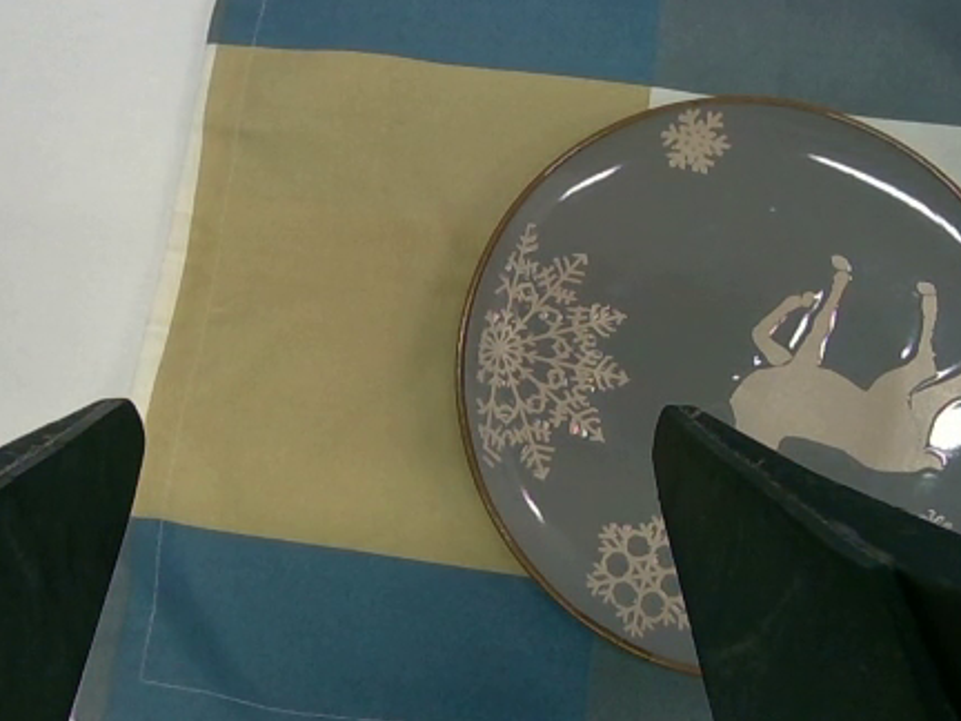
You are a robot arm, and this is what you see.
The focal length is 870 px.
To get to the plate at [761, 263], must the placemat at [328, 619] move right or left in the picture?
right
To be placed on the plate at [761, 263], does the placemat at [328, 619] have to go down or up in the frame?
up
